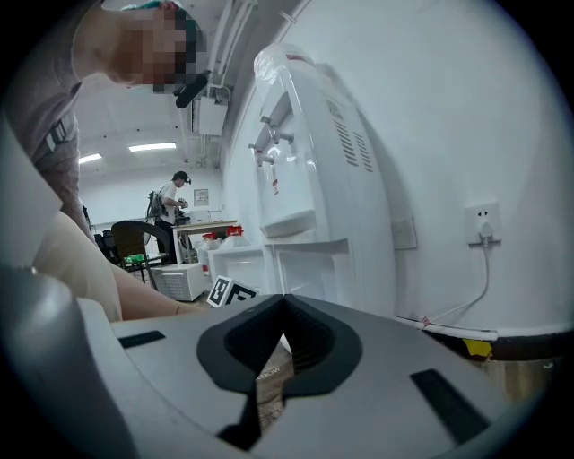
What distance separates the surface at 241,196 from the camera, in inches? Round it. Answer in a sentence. The surface at 241,196 is at a depth of 75 in.
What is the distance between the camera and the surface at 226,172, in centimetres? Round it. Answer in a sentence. The estimated depth of the surface at 226,172 from the camera is 312 cm.
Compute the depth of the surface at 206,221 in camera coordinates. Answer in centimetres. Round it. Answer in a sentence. The surface at 206,221 lies at roughly 200 cm from the camera.
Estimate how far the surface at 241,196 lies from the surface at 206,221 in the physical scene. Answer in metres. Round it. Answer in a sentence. As the crow flies, the surface at 206,221 to the surface at 241,196 is 0.74 m.
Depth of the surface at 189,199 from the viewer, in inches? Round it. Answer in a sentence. From the viewpoint of this photo, the surface at 189,199 is 146 in away.
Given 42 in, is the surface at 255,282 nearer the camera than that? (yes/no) Yes
